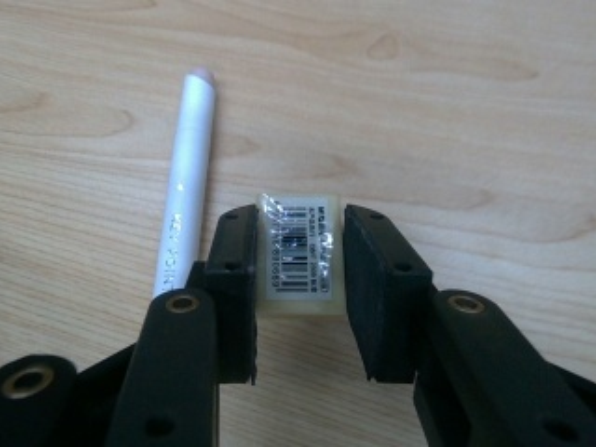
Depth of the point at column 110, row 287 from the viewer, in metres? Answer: The depth is 0.128 m.
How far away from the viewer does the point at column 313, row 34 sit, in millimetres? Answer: About 171 mm from the camera.
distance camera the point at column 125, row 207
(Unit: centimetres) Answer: 13.9 cm from the camera.
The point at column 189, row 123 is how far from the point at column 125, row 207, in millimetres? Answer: I get 37 mm.
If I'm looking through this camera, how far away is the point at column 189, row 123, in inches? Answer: I'd estimate 5.5 in.
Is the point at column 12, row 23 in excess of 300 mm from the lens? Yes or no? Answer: no
